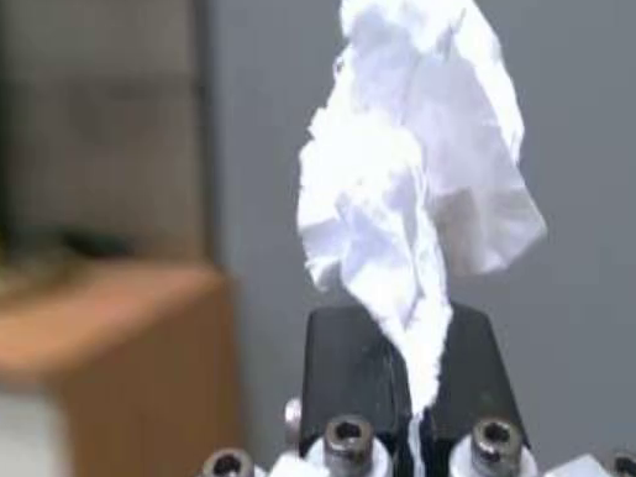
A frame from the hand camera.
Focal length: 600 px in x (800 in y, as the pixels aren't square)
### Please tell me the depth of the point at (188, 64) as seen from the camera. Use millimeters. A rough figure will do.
It's roughly 755 millimetres from the lens.

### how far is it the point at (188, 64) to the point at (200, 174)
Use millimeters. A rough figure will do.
roughly 104 millimetres

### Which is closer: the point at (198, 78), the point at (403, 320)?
It's the point at (403, 320).

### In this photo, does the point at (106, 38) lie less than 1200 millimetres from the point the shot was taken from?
Yes

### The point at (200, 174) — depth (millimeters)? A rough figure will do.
It's roughly 780 millimetres from the lens.

